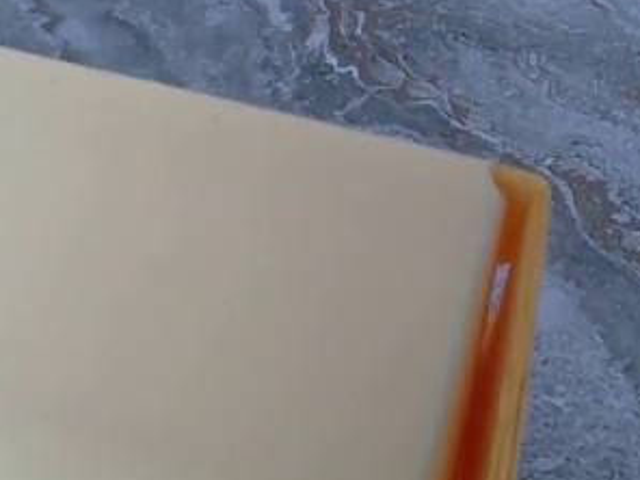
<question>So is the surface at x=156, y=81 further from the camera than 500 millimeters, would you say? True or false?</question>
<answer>False.</answer>
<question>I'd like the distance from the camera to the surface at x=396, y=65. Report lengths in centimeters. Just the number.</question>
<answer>22.4</answer>
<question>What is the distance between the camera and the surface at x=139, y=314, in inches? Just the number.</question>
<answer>2.1</answer>
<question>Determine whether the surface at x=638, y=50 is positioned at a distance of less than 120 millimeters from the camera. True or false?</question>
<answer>False.</answer>
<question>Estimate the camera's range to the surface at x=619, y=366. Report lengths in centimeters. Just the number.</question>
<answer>16.7</answer>
